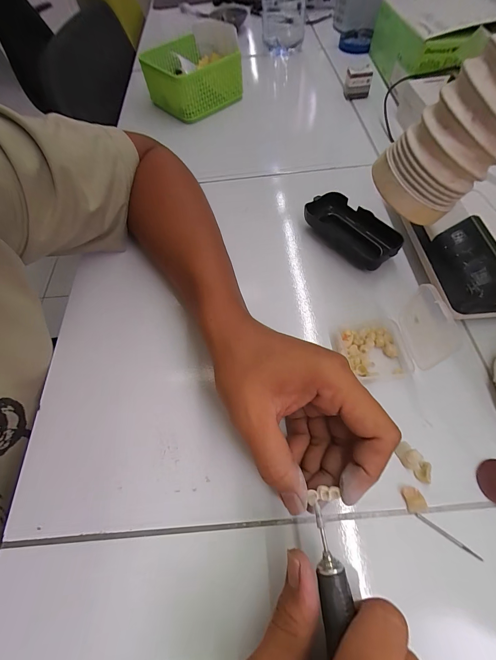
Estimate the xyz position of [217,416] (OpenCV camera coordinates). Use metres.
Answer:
(-0.025, 0.072, 0.233)

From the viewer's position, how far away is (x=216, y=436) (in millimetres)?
230

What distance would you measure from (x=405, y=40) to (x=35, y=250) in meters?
0.581

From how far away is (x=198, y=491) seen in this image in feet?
0.711

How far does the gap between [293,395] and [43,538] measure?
214 millimetres

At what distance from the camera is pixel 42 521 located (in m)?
0.215

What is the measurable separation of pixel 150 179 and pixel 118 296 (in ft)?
0.430

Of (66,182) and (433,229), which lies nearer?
(66,182)

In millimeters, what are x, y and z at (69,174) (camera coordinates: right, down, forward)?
(-148, -129, 234)

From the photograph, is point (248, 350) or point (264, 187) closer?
point (248, 350)

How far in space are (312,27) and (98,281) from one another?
0.855 m

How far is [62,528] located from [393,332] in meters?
0.312

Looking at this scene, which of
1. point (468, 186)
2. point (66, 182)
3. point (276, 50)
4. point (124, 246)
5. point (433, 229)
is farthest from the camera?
point (276, 50)

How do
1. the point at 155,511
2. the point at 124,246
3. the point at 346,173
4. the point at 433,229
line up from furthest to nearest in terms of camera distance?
the point at 346,173 → the point at 124,246 → the point at 433,229 → the point at 155,511

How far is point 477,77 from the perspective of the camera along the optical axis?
0.144 meters

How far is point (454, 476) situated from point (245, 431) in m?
0.169

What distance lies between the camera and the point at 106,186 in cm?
26.5

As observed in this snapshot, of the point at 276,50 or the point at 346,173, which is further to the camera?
the point at 276,50

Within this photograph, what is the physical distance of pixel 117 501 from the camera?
21.9 cm

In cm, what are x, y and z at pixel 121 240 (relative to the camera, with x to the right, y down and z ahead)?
(-14.7, -10.4, 32.7)

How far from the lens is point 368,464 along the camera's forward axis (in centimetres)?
16.2

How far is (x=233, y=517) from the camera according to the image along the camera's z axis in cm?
20.7

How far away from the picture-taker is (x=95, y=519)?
0.698 ft
